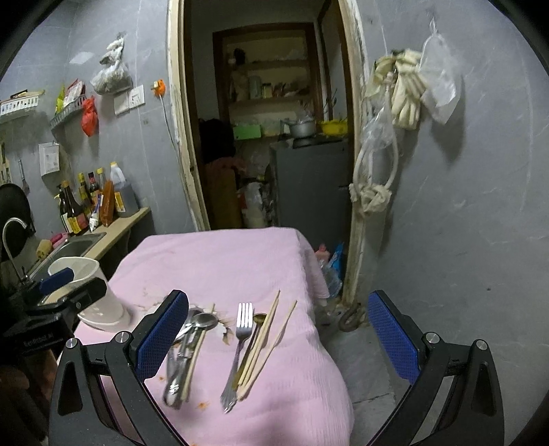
Q1. In this photo, does the fork at column 240, row 340 lie less than 20 inches from the point the shot was taken from?
A. No
B. Yes
A1. B

Q2. Checking: how far is the point at column 325, row 129 from the point at column 188, row 217?
A. 59.4 inches
B. 37.0 inches
C. 23.1 inches
A2. B

Q3. What is the depth separation between the point at column 397, row 329 and the point at column 131, row 195, the farther of the two?
A. 18.7 inches
B. 13.1 inches
C. 9.2 inches
D. 26.7 inches
A3. D

